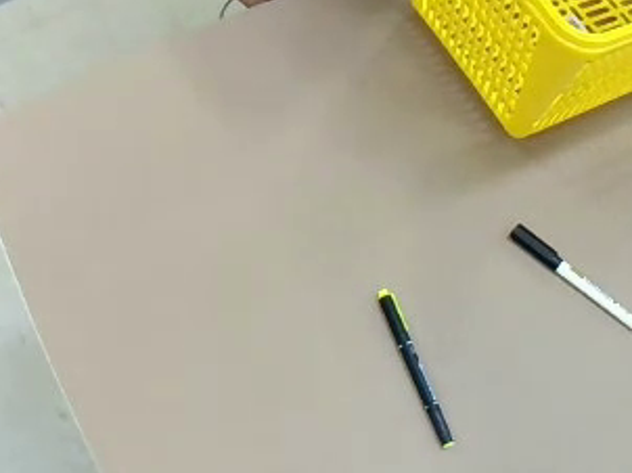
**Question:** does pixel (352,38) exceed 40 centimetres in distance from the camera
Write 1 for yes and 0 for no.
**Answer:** 1

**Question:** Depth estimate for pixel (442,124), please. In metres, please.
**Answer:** Around 0.679 metres

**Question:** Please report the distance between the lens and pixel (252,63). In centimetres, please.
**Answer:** Around 69.3 centimetres

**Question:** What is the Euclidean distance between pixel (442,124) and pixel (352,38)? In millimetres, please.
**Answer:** Around 125 millimetres

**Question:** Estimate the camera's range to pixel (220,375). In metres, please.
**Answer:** Around 0.565 metres

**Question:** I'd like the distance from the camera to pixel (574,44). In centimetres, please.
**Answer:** Around 49.4 centimetres

